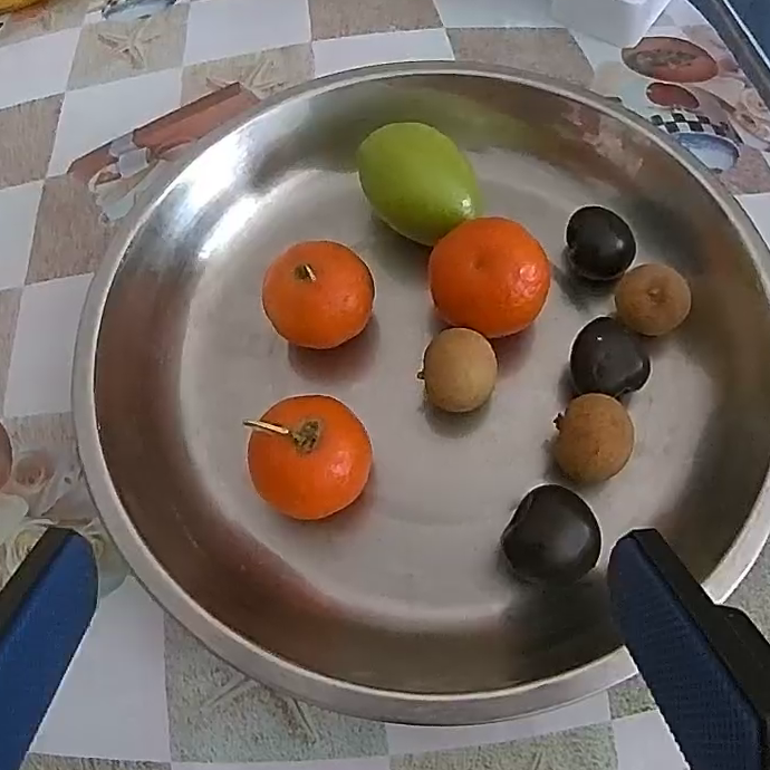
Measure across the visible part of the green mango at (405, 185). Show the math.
True span: about 3.9 cm
Opposite edges: (371, 208), (461, 150)
Span in pixels = sqrt((461 - 371)^2 + (208 - 150)^2) = 107 px
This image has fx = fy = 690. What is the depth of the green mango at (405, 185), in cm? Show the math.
Depth = focal length * true span / span in pixels = 690 * 3.9 / 107 = 25.1 cm
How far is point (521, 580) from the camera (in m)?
0.20
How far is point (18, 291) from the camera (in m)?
0.27
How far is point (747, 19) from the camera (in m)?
0.31
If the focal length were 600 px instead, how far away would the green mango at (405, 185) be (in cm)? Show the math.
Depth = focal length * true span / span in pixels = 600 * 3.9 / 107 = 21.9 cm
